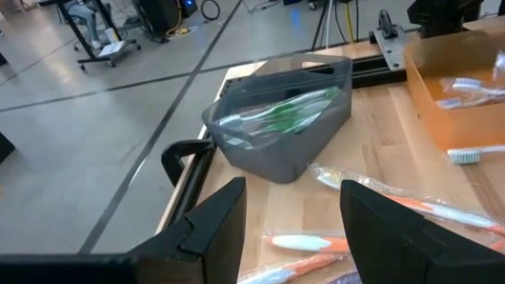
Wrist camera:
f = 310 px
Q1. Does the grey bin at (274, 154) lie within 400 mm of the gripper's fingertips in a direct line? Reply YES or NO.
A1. YES

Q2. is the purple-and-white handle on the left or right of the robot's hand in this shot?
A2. Right

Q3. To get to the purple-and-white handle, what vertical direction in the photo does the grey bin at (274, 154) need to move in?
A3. Down

